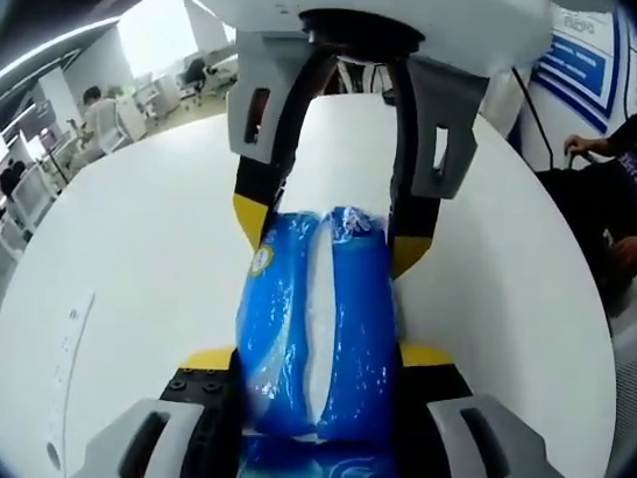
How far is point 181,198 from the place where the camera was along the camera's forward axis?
278 mm

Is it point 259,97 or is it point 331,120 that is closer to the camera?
point 259,97

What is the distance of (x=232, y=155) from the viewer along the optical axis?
0.324m

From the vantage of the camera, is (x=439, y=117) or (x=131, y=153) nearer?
(x=439, y=117)

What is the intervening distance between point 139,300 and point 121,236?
127 mm

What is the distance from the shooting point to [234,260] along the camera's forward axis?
206 millimetres

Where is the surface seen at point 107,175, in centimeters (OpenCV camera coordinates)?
(-48.8, -15.0, 40.4)

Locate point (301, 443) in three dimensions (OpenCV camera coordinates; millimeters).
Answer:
(-6, 74, 66)

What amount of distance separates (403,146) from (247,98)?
0.222 feet

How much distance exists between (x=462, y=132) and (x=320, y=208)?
163 millimetres

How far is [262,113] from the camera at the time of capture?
0.317 feet

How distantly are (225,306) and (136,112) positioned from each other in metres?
4.266

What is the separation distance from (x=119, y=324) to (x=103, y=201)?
30.6cm

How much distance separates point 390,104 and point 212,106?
3557 millimetres

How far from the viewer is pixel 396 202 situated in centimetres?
10.7

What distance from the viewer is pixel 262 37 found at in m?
0.067

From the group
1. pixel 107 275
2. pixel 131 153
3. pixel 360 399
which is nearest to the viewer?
pixel 360 399

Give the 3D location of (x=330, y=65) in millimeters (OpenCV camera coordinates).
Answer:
(6, -72, 85)

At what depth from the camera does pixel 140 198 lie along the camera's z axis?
301 mm

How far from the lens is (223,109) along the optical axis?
2850 mm

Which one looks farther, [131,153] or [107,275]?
[131,153]

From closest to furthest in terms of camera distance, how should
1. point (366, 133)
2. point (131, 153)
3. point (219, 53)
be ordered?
point (366, 133)
point (131, 153)
point (219, 53)

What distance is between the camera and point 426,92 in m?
0.072
